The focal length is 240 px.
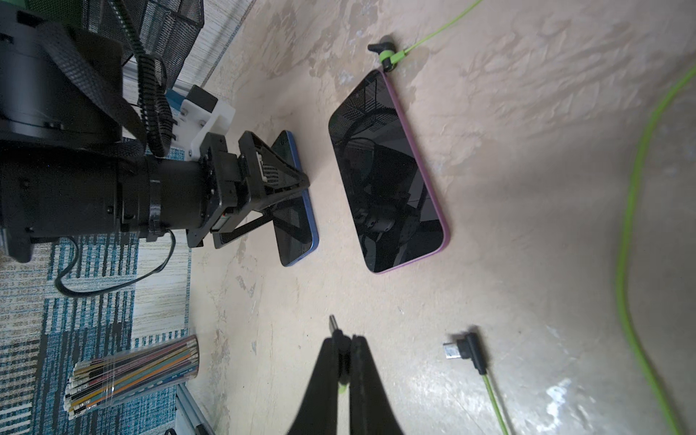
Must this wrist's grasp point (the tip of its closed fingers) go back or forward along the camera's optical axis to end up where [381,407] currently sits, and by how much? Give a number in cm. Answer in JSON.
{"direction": "back", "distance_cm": 3.2}

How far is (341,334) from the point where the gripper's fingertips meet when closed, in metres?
0.008

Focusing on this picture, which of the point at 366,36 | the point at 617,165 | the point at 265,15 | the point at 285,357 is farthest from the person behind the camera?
the point at 265,15

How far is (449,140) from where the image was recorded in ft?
0.548

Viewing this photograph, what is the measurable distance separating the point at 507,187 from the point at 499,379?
0.102 m

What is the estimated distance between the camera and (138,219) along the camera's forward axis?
177mm

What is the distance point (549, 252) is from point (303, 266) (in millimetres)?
217

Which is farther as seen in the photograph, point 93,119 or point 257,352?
point 257,352

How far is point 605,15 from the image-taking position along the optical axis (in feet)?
0.382

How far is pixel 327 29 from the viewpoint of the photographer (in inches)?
10.76

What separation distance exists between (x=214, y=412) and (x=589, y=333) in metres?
0.559

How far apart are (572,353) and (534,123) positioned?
110 mm

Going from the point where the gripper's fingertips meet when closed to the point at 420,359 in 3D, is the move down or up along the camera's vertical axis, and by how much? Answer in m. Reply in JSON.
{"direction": "down", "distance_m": 0.044}

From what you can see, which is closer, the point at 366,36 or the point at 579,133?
the point at 579,133

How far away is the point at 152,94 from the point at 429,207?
204 millimetres

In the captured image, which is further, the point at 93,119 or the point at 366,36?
the point at 366,36

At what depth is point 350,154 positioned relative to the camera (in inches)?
8.83

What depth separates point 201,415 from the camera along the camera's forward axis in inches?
19.58

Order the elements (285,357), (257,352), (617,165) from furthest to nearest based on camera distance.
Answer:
(257,352) → (285,357) → (617,165)

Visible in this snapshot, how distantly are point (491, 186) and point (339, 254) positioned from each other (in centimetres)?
14.0

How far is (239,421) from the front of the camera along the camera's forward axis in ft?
1.212

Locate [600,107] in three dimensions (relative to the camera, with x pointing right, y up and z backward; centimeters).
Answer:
(12.2, 4.8, -11.6)

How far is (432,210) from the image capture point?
16.7cm

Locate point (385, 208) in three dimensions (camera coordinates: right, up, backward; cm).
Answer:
(3.3, 0.5, -19.5)

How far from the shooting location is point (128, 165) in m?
0.175

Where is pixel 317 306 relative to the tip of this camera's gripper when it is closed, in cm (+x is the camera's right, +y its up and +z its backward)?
(-2.8, -3.7, -16.0)

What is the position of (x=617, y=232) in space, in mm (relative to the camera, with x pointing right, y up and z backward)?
(123, -7, -109)
